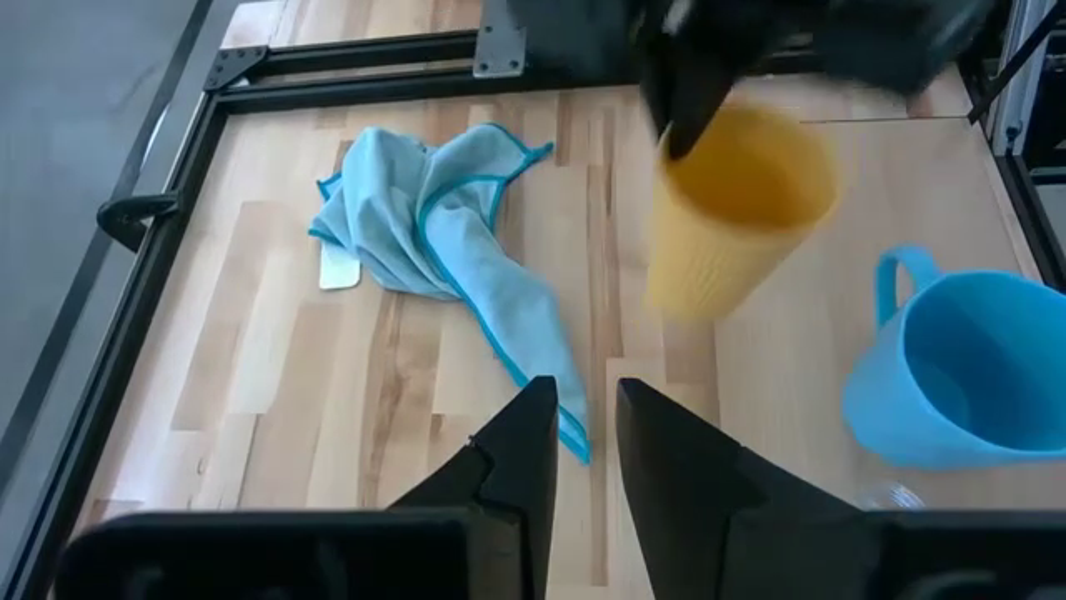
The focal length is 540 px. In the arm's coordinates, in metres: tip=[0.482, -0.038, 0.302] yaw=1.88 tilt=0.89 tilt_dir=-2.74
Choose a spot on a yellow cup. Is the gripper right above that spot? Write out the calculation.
Yellow cup: at (732, 210)
Spot straight below the gripper: (604, 557)
Error right in the image ≈ 0.085 m
Error up in the image ≈ 0.165 m
Image right, in the arm's axes = (cos(yaw), sin(yaw)) = (cos(1.88), sin(1.88)) = (-0.304, 0.953)
Image up, in the arm's axes = (-sin(yaw), cos(yaw)) = (-0.953, -0.304)
Move = error right × image right + error up × image up = 0.085 × (-0.304, 0.953) + 0.165 × (-0.953, -0.304) = (-0.183, 0.031) m
New position = tip + move = (0.482, -0.038) + (-0.183, 0.031) = (0.299, -0.007) m
Distance to move = √((-0.183)² + 0.031²) = 0.186 m
Lined up (within 0.02 m)? 0.186 ≥ 0.02, so no
